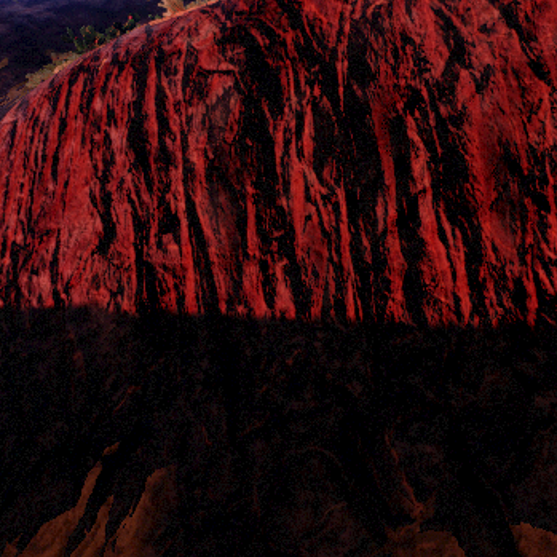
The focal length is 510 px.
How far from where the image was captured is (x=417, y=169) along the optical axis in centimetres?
399

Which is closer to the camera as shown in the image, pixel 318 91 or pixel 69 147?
pixel 318 91

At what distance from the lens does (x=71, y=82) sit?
664cm

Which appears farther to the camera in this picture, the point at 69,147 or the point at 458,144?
the point at 69,147

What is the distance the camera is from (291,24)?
15.6ft

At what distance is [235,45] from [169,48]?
80 cm

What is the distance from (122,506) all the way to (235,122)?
333 centimetres

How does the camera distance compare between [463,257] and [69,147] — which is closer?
[463,257]

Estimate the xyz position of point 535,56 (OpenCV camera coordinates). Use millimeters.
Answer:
(1987, -1726, 3520)

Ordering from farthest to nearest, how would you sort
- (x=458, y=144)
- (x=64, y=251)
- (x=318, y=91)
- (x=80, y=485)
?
1. (x=64, y=251)
2. (x=80, y=485)
3. (x=318, y=91)
4. (x=458, y=144)

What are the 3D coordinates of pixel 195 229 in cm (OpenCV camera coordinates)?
(-74, -50, 496)

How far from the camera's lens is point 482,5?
3807 millimetres

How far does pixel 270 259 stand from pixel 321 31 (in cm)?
217

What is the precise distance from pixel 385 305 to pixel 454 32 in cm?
234

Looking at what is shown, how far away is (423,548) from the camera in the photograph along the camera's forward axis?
3.15 metres

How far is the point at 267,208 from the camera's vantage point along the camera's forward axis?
184 inches

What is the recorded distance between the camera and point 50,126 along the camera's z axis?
21.6 ft

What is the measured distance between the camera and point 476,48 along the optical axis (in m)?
3.74

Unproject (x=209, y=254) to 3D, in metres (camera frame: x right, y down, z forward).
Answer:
(-0.60, -0.26, 4.92)

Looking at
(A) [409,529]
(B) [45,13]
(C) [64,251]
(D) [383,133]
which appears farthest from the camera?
(B) [45,13]

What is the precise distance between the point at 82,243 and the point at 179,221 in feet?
4.23

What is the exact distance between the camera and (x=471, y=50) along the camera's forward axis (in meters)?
3.76

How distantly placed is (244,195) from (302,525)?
273cm
